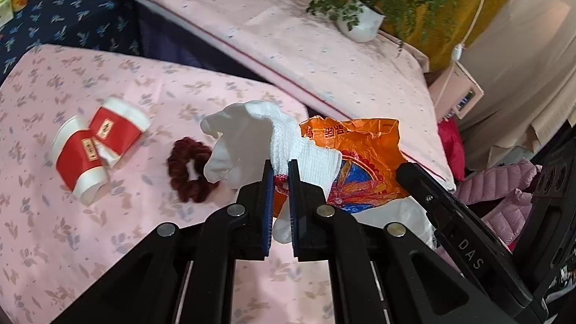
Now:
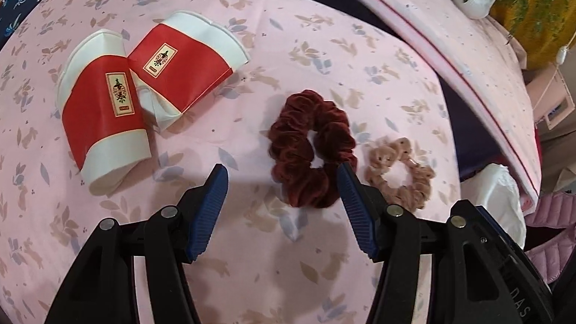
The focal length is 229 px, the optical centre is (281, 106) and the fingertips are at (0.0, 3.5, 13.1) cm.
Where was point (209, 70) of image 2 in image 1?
[131, 133]
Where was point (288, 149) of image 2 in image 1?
[174, 170]
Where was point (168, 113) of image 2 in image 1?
[113, 158]
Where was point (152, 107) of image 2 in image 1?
[105, 155]
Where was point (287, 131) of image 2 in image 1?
[173, 161]
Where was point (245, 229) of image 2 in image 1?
[159, 216]
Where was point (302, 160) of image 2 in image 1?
[181, 175]
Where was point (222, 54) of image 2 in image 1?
[136, 123]
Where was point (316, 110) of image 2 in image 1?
[189, 148]
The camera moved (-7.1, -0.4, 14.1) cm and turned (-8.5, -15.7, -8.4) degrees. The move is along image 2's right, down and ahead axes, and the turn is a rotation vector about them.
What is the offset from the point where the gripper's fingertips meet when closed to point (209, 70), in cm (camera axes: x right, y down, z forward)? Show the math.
Match in image 1: (131, 133)
Lens distortion: too large to triangulate
Depth ~ 15.4 cm
Right of the camera ~ -5.0 cm
Down from the camera ~ -2.5 cm
Offset = (right, down, depth) - fingertips = (-5.0, -2.5, 15.4) - (0.0, 3.5, 13.1) = (-5.0, -6.0, 2.3) cm
Between the fingers? no
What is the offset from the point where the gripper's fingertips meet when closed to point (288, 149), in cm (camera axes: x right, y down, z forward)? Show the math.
Match in image 1: (174, 170)
Lens distortion: too large to triangulate
Depth ~ 15.3 cm
Right of the camera = (x - centre x) * depth / focal length = (288 - 281) * 15.3 / 229 = 0.5 cm
Down from the camera = (y - centre y) * depth / focal length = (149 - 106) * 15.3 / 229 = 2.9 cm
Offset = (right, down, depth) - fingertips = (0.5, 2.9, 15.3) - (0.0, 3.5, 13.1) = (0.5, -0.6, 2.2) cm
Between the fingers? no
